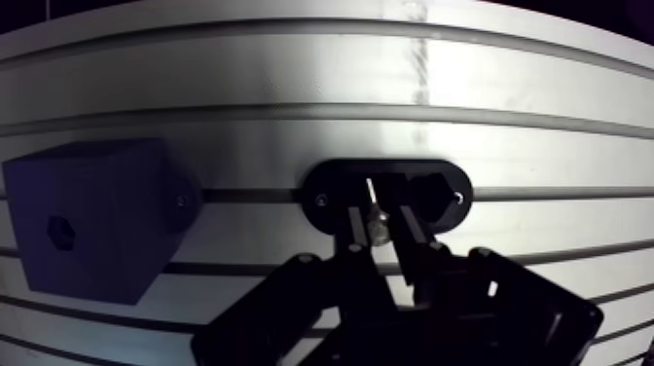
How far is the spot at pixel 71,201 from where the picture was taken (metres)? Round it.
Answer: 0.15 metres
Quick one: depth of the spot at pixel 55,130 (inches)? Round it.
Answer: 8 inches
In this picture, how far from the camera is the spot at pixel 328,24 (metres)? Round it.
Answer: 0.20 metres
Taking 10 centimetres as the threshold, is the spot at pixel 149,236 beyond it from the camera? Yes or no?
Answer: Yes
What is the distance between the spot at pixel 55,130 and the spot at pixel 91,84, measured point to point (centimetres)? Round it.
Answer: 5 centimetres
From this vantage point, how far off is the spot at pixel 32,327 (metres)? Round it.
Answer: 0.25 metres
